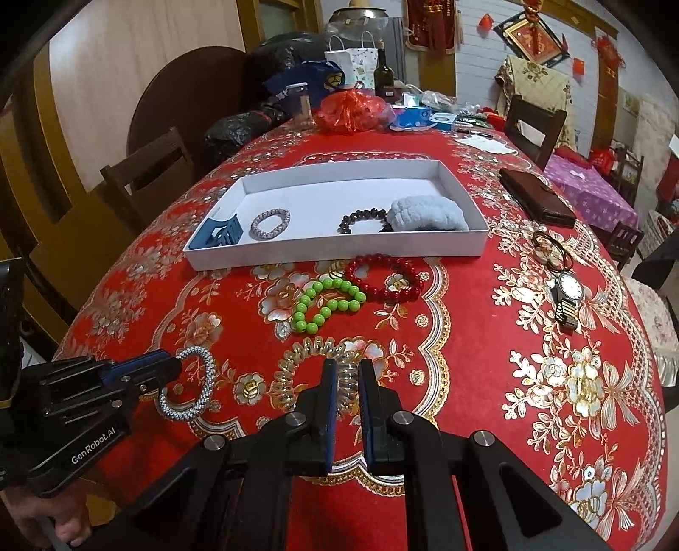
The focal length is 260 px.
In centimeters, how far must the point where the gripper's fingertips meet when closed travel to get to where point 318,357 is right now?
6.9

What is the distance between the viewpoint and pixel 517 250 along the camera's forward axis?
0.250 metres

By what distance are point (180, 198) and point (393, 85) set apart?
85.2 centimetres

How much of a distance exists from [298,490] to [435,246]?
23.6 centimetres

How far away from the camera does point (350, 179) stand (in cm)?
39.3

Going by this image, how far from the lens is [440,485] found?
4.9 cm

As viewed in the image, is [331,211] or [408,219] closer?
[408,219]

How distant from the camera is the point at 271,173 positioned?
39.1 centimetres

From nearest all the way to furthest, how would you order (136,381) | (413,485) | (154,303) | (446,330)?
(413,485)
(136,381)
(446,330)
(154,303)

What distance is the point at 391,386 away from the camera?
174mm

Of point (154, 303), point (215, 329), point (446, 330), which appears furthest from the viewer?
point (154, 303)

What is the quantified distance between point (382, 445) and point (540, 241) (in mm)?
327

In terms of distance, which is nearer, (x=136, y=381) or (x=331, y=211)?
(x=136, y=381)

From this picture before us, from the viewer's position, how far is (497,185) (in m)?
0.363

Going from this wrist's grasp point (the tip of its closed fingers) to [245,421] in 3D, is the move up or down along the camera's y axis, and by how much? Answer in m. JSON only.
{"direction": "down", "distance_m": 0.050}

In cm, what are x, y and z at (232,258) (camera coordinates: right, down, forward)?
(-12.0, -4.7, 26.7)

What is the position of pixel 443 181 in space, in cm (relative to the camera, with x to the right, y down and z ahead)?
(15.7, -18.4, 35.1)

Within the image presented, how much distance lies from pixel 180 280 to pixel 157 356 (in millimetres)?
162

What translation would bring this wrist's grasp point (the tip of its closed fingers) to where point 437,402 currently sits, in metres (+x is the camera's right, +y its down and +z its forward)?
(0.064, 0.032, 0.032)

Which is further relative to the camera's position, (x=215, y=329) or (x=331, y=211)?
(x=331, y=211)

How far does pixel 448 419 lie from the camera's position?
0.497 feet

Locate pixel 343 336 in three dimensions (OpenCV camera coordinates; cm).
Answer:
(0.2, 2.8, 20.6)

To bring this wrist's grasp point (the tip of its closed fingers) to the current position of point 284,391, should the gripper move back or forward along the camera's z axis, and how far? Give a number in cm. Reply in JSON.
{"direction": "forward", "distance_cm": 5.1}

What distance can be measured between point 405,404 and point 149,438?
0.212m

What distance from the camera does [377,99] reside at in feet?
2.117

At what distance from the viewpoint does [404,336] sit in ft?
0.653

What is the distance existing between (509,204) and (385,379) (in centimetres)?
33.6
